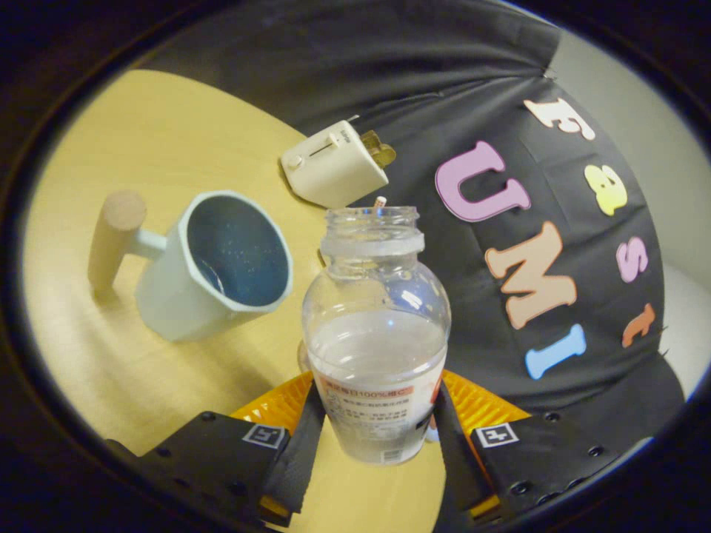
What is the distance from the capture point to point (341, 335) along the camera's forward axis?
88mm

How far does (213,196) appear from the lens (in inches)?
5.00

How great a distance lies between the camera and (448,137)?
2.521ft

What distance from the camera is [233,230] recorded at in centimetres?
16.1

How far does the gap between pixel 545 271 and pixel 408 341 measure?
851 mm

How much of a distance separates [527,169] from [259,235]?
950 mm

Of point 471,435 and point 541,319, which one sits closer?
point 471,435

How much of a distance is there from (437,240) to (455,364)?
0.508 meters

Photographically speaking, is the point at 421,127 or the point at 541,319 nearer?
the point at 541,319

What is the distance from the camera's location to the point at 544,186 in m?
0.651

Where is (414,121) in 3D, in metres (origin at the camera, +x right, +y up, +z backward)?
(0.217, 0.691, -0.808)

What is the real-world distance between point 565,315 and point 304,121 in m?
1.310

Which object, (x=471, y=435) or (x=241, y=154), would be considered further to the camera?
(x=241, y=154)

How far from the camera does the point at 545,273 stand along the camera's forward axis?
2.146 ft

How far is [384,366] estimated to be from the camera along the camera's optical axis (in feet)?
0.272

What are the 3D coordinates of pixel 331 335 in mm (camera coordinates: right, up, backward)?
(-10, -30, -89)

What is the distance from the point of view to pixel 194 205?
0.355 ft

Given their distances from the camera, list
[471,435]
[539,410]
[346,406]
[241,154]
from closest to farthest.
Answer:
[471,435] → [346,406] → [241,154] → [539,410]

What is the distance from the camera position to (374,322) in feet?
0.284

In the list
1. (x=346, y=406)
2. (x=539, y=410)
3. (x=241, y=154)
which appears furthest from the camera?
(x=539, y=410)

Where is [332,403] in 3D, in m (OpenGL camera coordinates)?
(-0.013, -0.072, -0.096)

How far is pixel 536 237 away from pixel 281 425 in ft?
2.960

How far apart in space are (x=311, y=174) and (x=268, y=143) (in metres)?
0.172
